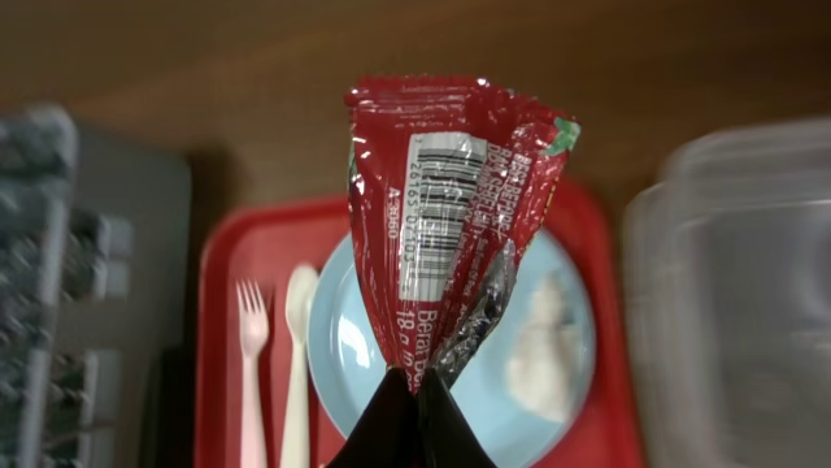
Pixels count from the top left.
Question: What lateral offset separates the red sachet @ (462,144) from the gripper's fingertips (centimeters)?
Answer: 1.2 centimeters right.

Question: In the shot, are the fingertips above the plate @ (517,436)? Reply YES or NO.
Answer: YES.

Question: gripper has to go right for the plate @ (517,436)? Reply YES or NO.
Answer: YES.

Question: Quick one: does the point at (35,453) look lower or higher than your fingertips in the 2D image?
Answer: In the 2D image, the point at (35,453) appears lower than the fingertips.

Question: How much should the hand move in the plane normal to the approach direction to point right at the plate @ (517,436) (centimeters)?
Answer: Move the gripper 6.4 centimeters right and 14.8 centimeters down.

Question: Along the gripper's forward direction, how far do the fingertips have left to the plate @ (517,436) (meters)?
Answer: About 0.110 meters.

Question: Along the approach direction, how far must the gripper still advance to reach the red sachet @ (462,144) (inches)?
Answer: Something like 1.0 inches.

